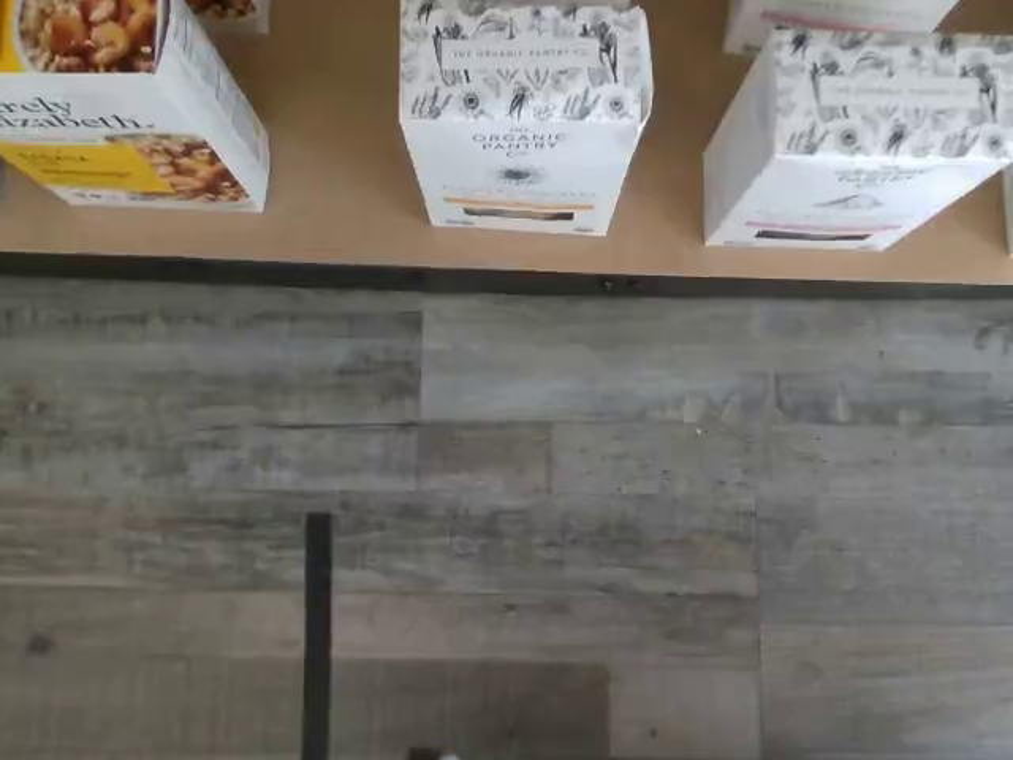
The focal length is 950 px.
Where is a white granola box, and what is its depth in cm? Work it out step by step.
Position in the image: (751, 24)
Endpoints: (728, 26), (936, 26)
Size in the image = 936 - 728 = 208 px
Real size ≈ 12.8 cm
Depth = focal length × real size / size in the image = 950 × 12.8 / 208 = 58.5 cm
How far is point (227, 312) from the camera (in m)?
0.711
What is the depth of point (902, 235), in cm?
60.0
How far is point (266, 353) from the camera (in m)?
0.707
